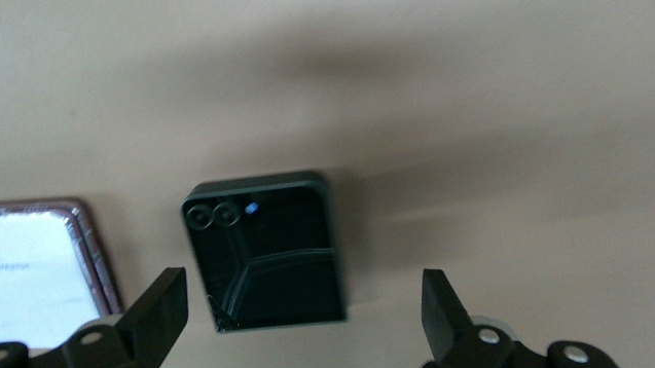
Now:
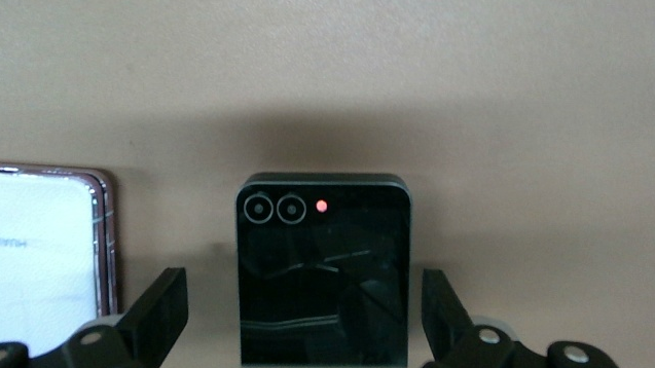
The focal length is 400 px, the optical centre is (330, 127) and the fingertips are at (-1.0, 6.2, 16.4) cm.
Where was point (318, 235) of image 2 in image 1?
[252, 231]
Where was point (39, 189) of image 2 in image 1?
[25, 224]
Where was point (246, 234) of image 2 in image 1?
[196, 236]
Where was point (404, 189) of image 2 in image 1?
[315, 187]
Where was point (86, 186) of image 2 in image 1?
[63, 216]
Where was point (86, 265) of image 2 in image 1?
[79, 275]
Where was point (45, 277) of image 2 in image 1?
[50, 287]
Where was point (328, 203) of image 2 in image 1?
[255, 205]
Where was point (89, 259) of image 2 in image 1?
[80, 270]
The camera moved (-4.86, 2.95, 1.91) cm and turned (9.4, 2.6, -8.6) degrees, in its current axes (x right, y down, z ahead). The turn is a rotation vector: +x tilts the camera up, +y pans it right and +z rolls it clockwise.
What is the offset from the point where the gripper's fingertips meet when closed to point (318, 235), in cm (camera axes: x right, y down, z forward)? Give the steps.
Match in image 1: (252, 231)
Lens distortion: small
Corrected for the turn = (252, 231) rotated by (-9.4, -2.6, 8.6) degrees = (207, 291)
Parallax in x = 207 - 318 = -111 px
Pixels from centre = 207 - 330 = -123 px
Depth = (focal length * move right - pixels from centre * move ahead) / parallax = (400 * (-4.86) - (-123) * 1.91) / (-111) = (-1944 - (-234.93)) / (-111) = -1709.07 / (-111) = 15.4 cm
Right of the camera = (x - centre x) * depth / focal length = (318 - 330) * 15.4 / 400 = -0.5 cm
Down from the camera = (y - centre y) * depth / focal length = (235 - 127) * 15.4 / 400 = 4.2 cm
From the fingertips = (right, down, depth) - fingertips = (-0.5, 4.2, 15.4) - (-1.0, 6.2, 16.4) = (0.5, -2.0, -1.0) cm
Would the fingertips close on that exact spot? no
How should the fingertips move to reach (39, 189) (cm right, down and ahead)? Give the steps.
Match in image 1: (25, 224)
Lens distortion: small
Corrected for the turn = (25, 224) rotated by (-9.4, -2.6, 8.6) degrees = (-38, 248)
Parallax in x = -38 - 39 = -77 px
Pixels from centre = -38 - 330 = -368 px
Depth = (focal length * move right - pixels from centre * move ahead) / parallax = (400 * (-4.86) - (-368) * 1.91) / (-77) = (-1944 - (-702.88)) / (-77) = -1241.12 / (-77) = 16.1 cm
Right of the camera ~ -11.9 cm
Down from the camera ~ 2.5 cm
From the fingertips = (right, down, depth) - fingertips = (-11.9, 2.5, 16.1) - (-1.0, 6.2, 16.4) = (-10.9, -3.7, -0.3) cm
Would the fingertips close on that exact spot? no
